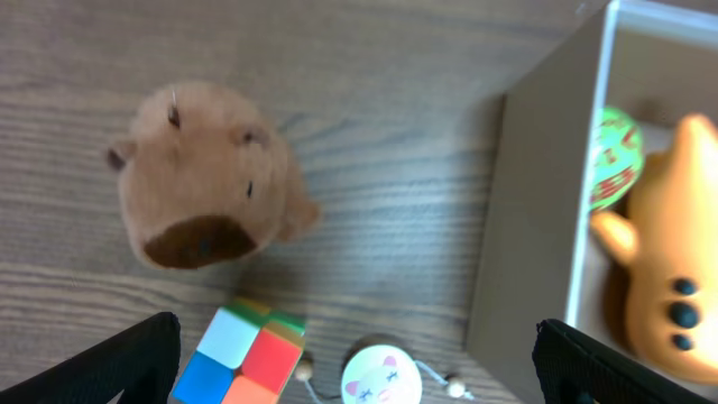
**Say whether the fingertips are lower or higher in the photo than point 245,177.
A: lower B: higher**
A

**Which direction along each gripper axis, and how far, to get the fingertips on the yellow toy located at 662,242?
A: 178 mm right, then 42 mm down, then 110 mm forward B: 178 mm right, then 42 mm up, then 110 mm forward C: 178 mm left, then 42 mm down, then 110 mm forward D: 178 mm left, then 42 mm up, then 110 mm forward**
A

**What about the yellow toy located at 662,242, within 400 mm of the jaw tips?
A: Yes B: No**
A

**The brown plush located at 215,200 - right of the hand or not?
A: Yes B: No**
B

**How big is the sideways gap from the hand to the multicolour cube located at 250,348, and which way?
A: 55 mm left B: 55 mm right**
A

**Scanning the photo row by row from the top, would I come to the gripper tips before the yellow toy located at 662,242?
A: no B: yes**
A

